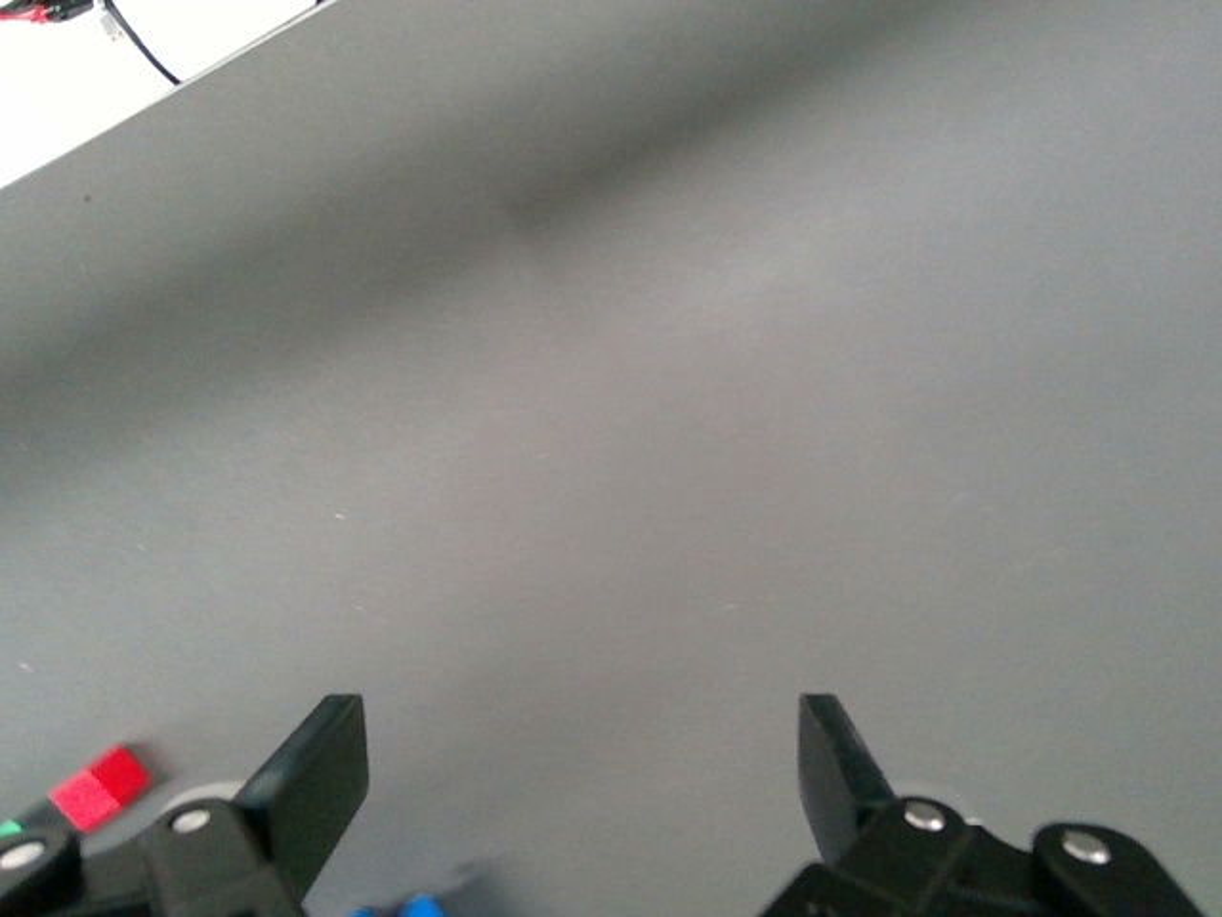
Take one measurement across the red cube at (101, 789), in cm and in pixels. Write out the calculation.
True size ≈ 4.1 cm
Opposite edges: (86, 767), (118, 812)
Apparent size = √((118 - 86)² + (812 - 767)²) = 55 px
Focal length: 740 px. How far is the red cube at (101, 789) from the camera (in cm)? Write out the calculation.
Depth = focal length × true size / apparent size = 740 × 4.1 / 55 = 55.2 cm
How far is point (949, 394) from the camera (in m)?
0.542
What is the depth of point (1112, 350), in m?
0.541
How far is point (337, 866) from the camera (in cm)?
57.6
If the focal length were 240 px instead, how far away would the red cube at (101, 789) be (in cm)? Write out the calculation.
Depth = focal length × true size / apparent size = 240 × 4.1 / 55 = 17.9 cm
